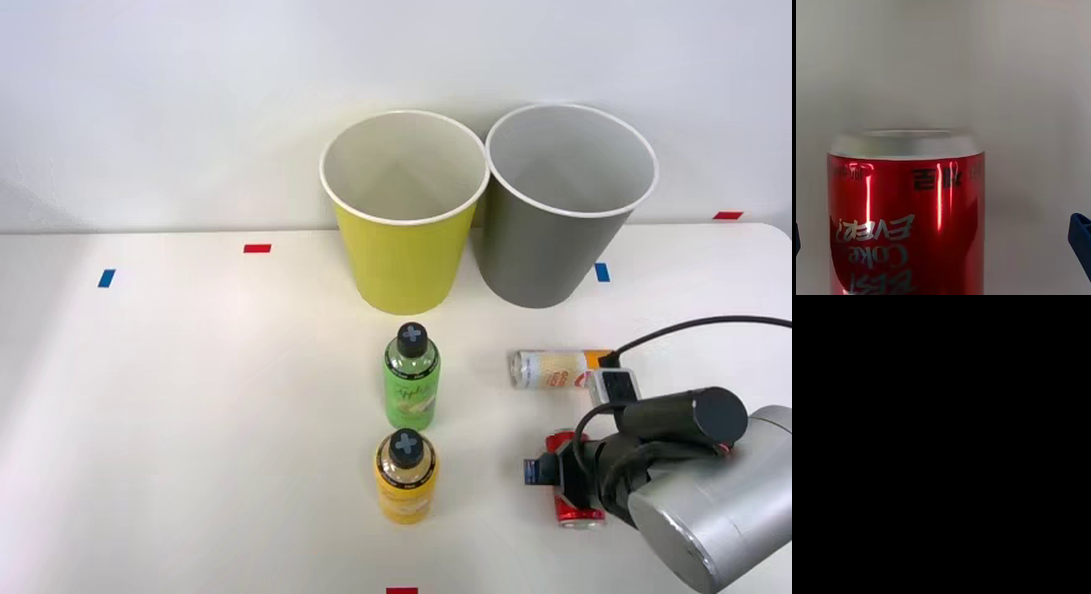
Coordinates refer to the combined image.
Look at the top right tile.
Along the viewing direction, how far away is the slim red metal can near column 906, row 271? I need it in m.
0.104 m

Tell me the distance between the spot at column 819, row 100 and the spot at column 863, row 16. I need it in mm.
39 mm

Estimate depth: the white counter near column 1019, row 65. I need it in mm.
149 mm

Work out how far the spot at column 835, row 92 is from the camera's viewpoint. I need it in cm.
15.0 cm

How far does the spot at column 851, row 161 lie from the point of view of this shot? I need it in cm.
10.3 cm

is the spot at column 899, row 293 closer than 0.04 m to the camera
nope

